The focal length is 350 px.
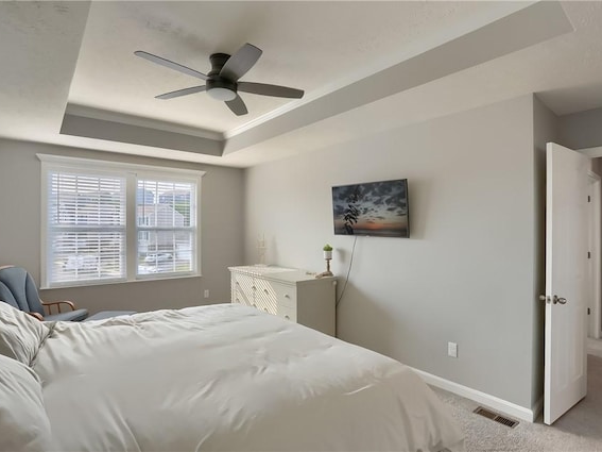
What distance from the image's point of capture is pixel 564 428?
240 centimetres

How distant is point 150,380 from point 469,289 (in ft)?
8.09

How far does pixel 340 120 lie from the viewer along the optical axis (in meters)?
3.23

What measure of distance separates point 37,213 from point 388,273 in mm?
4056

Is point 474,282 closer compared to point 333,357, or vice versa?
point 333,357

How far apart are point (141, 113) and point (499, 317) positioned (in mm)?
4082

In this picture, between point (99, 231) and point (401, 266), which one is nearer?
point (401, 266)

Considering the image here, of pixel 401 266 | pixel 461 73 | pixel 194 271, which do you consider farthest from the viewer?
pixel 194 271

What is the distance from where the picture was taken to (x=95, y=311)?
176 inches

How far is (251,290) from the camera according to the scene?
4457 millimetres

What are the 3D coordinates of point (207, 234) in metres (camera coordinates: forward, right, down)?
(5.42, -1.46, 0.13)

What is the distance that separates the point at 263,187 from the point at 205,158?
0.94m

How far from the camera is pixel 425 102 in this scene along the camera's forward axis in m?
2.71

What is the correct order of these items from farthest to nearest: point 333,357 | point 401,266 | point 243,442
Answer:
point 401,266 → point 333,357 → point 243,442

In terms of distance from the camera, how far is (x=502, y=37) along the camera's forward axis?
1.97 m

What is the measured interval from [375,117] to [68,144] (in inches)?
140

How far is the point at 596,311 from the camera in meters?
4.34

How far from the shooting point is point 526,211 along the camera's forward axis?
99.5 inches

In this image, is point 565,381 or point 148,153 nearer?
point 565,381

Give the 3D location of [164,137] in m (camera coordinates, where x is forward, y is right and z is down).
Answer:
(4.31, -1.69, -1.09)

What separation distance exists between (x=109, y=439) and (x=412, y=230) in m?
2.80

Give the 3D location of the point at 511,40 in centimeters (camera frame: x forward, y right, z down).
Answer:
(194, 119, -105)

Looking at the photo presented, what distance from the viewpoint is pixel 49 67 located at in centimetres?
220
